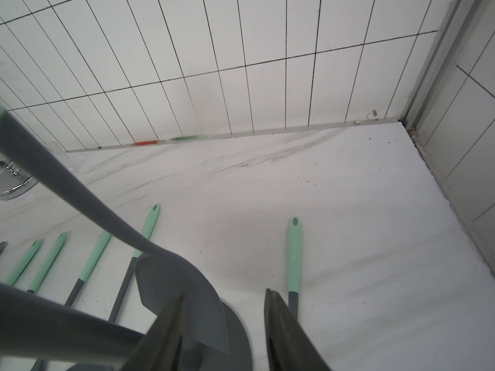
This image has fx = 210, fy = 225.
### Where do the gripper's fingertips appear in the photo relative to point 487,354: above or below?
above

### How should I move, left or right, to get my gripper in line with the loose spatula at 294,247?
right

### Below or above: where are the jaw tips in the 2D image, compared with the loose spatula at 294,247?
below

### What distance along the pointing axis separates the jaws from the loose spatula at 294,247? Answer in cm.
17.5

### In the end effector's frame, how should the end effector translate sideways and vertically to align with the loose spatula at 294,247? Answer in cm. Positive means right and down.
10.3, 12.6

